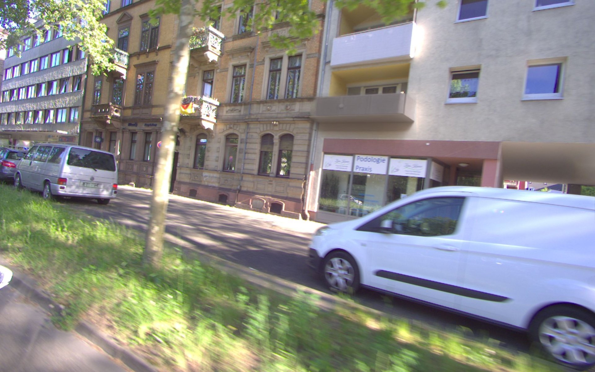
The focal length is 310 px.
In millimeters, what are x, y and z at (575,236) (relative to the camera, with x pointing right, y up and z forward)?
(2778, -409, 3073)

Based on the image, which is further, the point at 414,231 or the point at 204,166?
the point at 204,166

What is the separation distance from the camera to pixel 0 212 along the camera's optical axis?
19.9 ft

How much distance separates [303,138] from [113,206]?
8.16m

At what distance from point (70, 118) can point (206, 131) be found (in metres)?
18.9

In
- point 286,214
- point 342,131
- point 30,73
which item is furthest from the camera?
point 30,73

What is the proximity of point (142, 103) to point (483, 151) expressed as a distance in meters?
21.5

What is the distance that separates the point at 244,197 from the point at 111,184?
659 cm

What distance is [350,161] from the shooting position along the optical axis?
13123 mm

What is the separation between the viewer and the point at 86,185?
9782mm

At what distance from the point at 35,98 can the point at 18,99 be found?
589cm

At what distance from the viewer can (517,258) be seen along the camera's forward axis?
10.6 ft

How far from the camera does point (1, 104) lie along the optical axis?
3905cm

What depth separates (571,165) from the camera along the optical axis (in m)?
12.9

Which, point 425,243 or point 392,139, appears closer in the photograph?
point 425,243

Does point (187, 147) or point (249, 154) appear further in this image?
point (187, 147)

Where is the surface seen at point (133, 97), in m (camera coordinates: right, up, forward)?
(-12.27, 6.92, 22.62)

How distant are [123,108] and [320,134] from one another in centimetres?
1733

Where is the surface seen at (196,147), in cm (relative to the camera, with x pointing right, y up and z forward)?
(-636, 278, 1890)

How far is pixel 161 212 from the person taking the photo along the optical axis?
12.5 ft

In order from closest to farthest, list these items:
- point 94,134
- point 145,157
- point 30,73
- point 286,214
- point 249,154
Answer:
point 286,214 → point 249,154 → point 145,157 → point 94,134 → point 30,73

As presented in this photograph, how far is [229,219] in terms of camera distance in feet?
39.2

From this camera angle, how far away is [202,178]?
59.1 feet
